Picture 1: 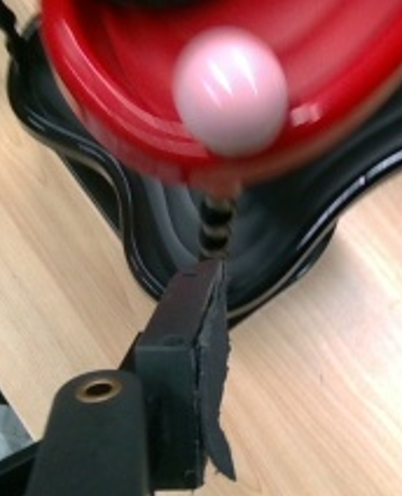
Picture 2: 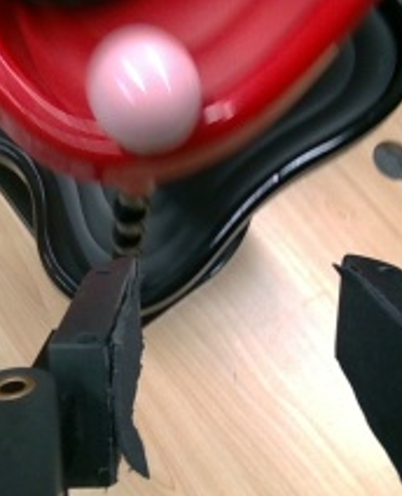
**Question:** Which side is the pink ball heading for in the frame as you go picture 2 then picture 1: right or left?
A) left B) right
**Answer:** B)

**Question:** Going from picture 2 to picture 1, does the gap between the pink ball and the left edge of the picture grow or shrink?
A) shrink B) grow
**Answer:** B)

